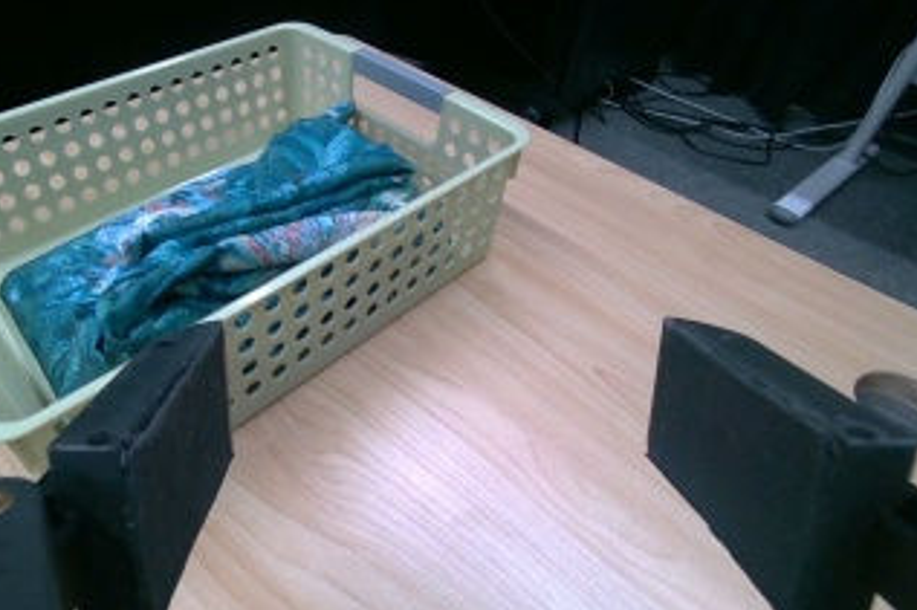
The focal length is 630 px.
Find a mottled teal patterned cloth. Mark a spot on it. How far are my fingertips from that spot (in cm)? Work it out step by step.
Where the fingertips would meet: pixel (430, 351), depth ≈ 11.2 cm
Mottled teal patterned cloth: pixel (148, 273), depth ≈ 24.1 cm
Forward = object depth − fingertip depth = 24.1 − 11.2 = 12.9 cm
Right of the fingertips ≈ -9.8 cm
Down from the fingertips ≈ -2.3 cm
Total distance = √(forward² + right² + down²) = √(12.9² + (-9.8)² + (-2.3)²) = 16.4 cm
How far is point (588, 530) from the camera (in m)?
0.27
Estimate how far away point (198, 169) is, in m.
0.44
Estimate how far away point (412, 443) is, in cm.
29.8
